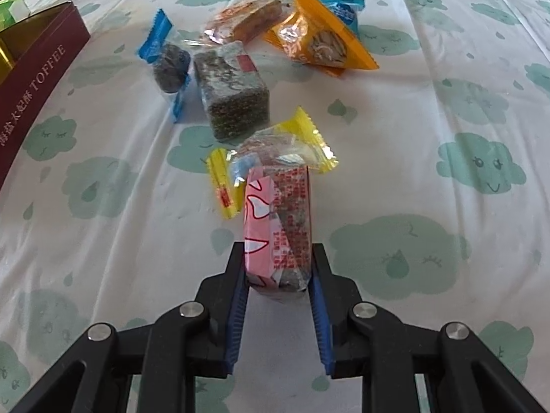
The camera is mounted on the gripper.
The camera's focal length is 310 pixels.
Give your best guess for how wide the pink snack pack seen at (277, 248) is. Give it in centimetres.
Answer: 2.4 centimetres
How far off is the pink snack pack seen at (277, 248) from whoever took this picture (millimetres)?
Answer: 105 millimetres
